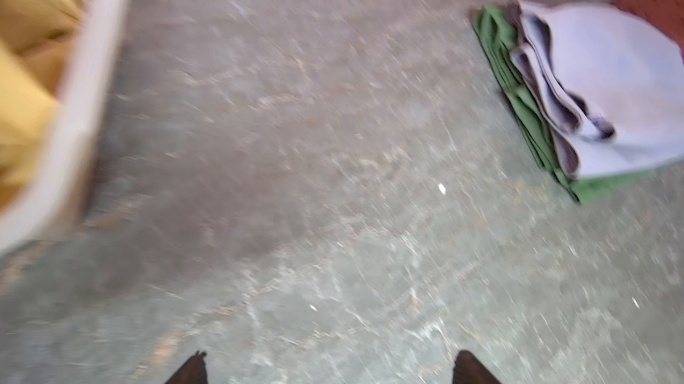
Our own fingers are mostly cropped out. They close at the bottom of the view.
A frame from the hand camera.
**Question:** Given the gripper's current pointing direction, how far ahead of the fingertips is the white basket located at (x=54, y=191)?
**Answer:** To be level with the white basket located at (x=54, y=191), the gripper must still advance 6.6 cm.

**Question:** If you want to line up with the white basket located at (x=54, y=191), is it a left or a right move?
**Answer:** To line up with the white basket located at (x=54, y=191), the gripper must shift left.

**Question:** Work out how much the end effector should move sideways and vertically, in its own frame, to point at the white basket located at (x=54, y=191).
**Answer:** To line the gripper up with the white basket located at (x=54, y=191) in its own frame, it should move 12.6 cm left and 2.3 cm up.

